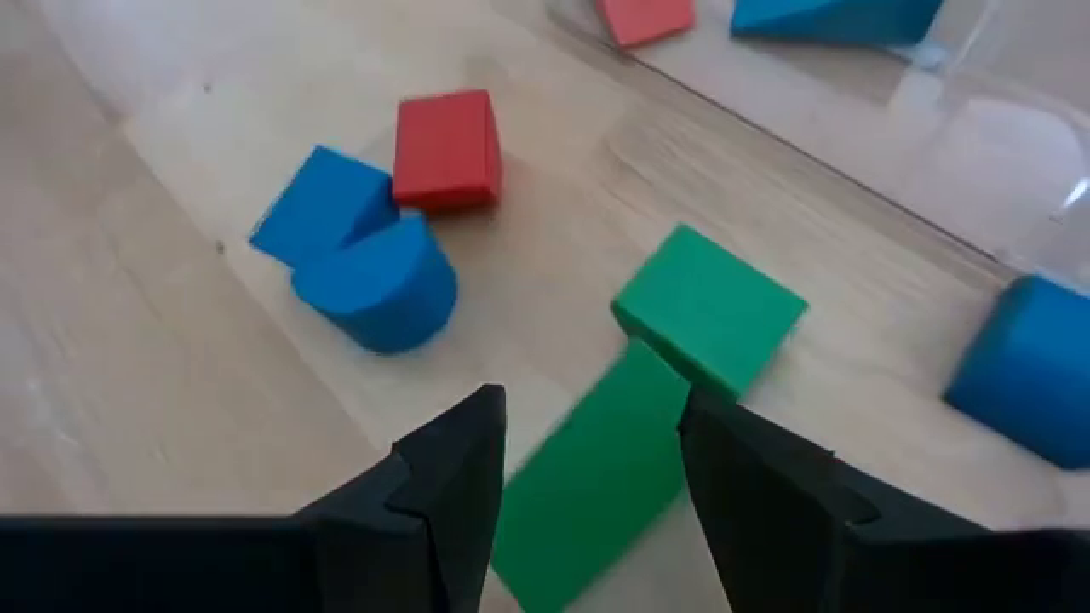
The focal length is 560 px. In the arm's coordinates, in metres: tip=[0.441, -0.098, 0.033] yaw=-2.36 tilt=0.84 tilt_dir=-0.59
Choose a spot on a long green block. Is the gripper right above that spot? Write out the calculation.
Long green block: at (595, 460)
Where the gripper would land: (615, 428)
Offset right in the image ≈ -0.005 m
Offset up in the image ≈ -0.006 m
Image right, in the arm's axes = (cos(yaw), sin(yaw)) = (cos(-2.36), sin(-2.36)) = (-0.710, -0.704)
Image up, in the arm's axes = (-sin(yaw), cos(yaw)) = (0.704, -0.710)
Move = offset right × image right + offset up × image up = -0.005 × (-0.710, -0.704) + (-0.006) × (0.704, -0.710) = (-0.001, 0.008) m
New position = tip + move = (0.441, -0.098) + (-0.001, 0.008) = (0.440, -0.090) m
Distance to move = √((-0.001)² + 0.008²) = 0.008 m
Lined up (within 0.02 m)? 0.008 < 0.02, so yes
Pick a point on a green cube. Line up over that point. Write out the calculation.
Green cube: at (707, 314)
Where the gripper would land: (615, 428)
Offset right in the image ≈ 0.024 m
Offset up in the image ≈ 0.026 m
Image right, in the arm's axes = (cos(yaw), sin(yaw)) = (cos(-2.36), sin(-2.36)) = (-0.710, -0.704)
Image up, in the arm's axes = (-sin(yaw), cos(yaw)) = (0.704, -0.710)
Move = offset right × image right + offset up × image up = 0.024 × (-0.710, -0.704) + 0.026 × (0.704, -0.710) = (0.001, -0.035) m
New position = tip + move = (0.441, -0.098) + (0.001, -0.035) = (0.442, -0.133) m
Distance to move = √(0.001² + (-0.035)²) = 0.035 m
Lined up to begin with (within 0.02 m)? 0.035 ≥ 0.02, so no
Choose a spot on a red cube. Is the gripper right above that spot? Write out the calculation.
Red cube: at (447, 152)
Where the gripper would land: (615, 428)
Offset right in the image ≈ -0.046 m
Offset up in the image ≈ 0.083 m
Image right, in the arm's axes = (cos(yaw), sin(yaw)) = (cos(-2.36), sin(-2.36)) = (-0.710, -0.704)
Image up, in the arm's axes = (-sin(yaw), cos(yaw)) = (0.704, -0.710)
Move = offset right × image right + offset up × image up = -0.046 × (-0.710, -0.704) + 0.083 × (0.704, -0.710) = (0.091, -0.027) m
New position = tip + move = (0.441, -0.098) + (0.091, -0.027) = (0.532, -0.125) m
Distance to move = √(0.091² + (-0.027)²) = 0.095 m
Lined up (within 0.02 m)? 0.095 ≥ 0.02, so no
